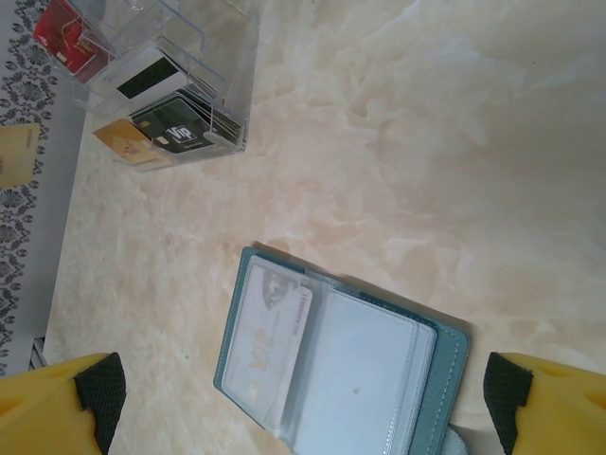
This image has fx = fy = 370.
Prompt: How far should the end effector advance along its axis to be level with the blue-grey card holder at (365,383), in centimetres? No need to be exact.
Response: The blue-grey card holder at (365,383): 6 centimetres.

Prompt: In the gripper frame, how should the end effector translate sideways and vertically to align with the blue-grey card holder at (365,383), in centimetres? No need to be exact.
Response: Move 3 centimetres right and 7 centimetres down.

